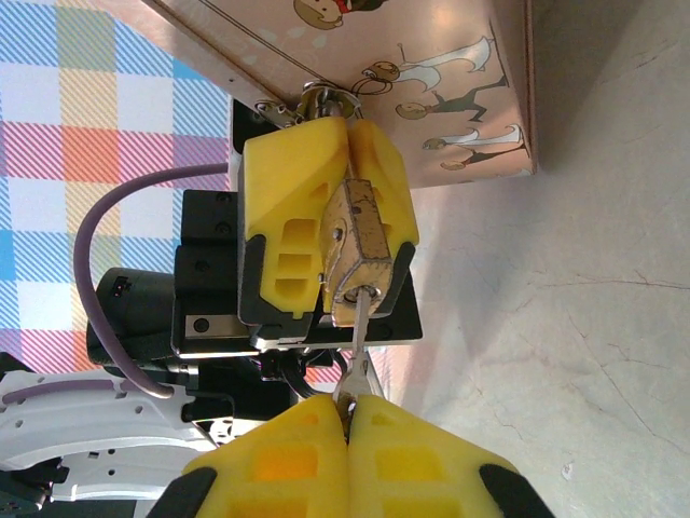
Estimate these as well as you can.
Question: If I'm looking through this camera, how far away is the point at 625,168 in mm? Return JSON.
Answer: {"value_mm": 161}

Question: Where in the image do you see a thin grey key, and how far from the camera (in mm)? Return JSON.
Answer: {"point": [356, 329], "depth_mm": 103}

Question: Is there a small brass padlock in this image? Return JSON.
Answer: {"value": true}

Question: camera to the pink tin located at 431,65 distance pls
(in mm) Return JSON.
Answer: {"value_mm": 120}

